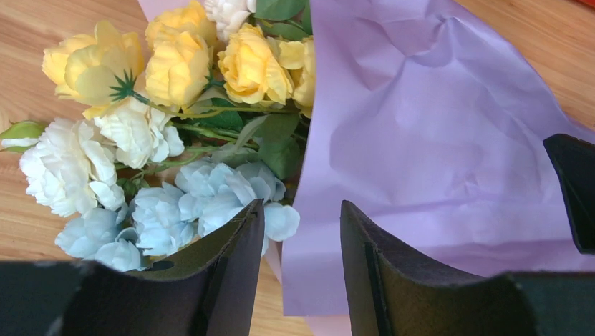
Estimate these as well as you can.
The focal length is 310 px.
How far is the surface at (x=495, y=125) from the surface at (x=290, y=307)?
0.237 m
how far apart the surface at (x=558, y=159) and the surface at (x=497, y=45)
0.092 m
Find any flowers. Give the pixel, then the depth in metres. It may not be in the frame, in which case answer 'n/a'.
(x=173, y=137), 0.223 m
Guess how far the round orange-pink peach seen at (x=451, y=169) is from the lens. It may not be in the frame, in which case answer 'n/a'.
n/a
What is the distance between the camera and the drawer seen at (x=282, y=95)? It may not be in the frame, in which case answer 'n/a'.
n/a
